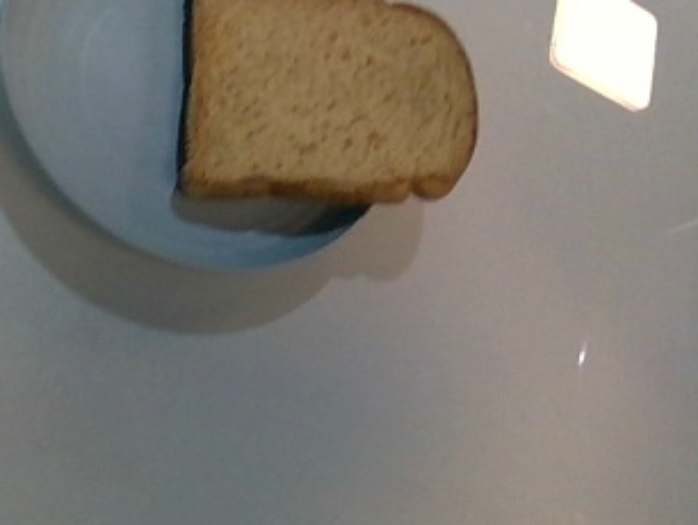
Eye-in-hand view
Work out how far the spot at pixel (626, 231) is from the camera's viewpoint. Roughly 55 centimeters from the viewpoint.
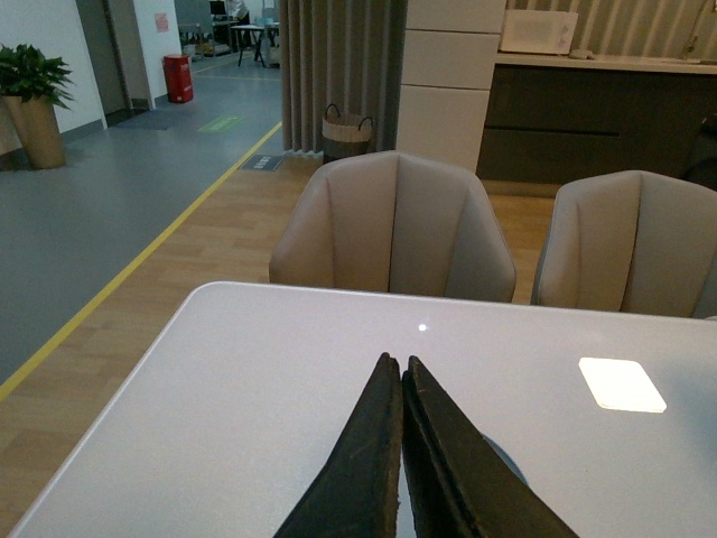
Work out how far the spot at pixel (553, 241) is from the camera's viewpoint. Roughly 84 centimeters from the viewpoint.
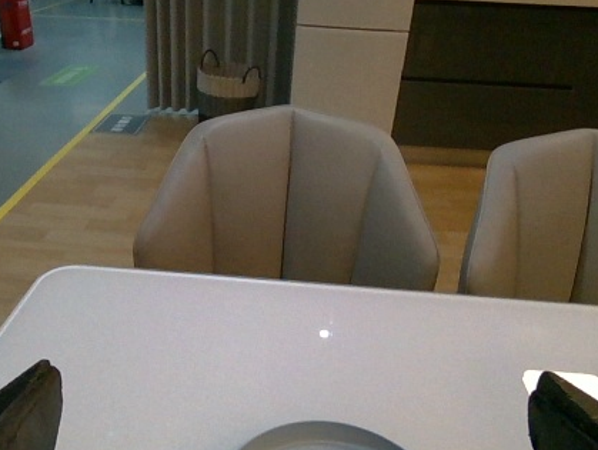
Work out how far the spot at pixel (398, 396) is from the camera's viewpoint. Roughly 61 centimeters from the viewpoint.
